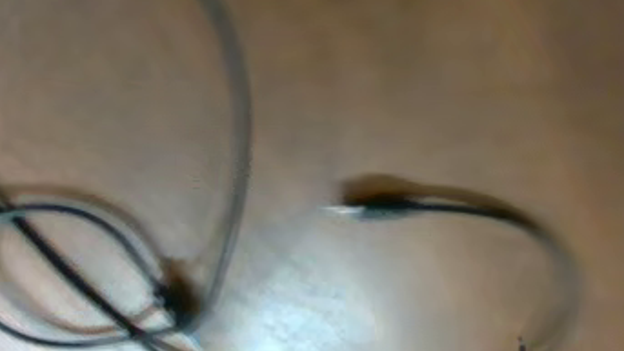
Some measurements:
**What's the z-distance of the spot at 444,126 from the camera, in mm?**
209 mm

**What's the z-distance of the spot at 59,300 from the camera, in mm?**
251 mm

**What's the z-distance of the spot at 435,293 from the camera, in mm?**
253 mm

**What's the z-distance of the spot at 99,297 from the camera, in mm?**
250 mm

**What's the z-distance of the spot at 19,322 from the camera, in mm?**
258 mm

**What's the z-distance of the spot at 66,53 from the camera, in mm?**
189 mm

